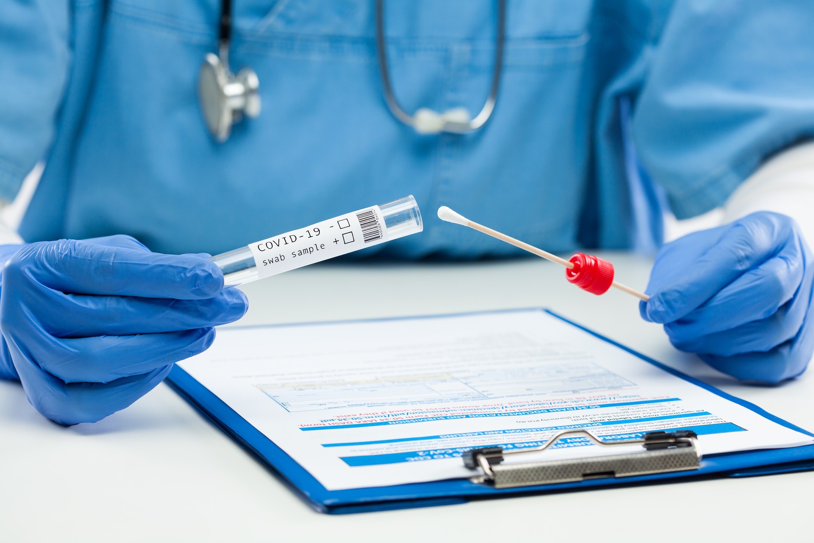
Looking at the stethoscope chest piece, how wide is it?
0.037 m
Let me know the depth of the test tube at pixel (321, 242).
0.528 m
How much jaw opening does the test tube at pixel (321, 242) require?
0.016 m
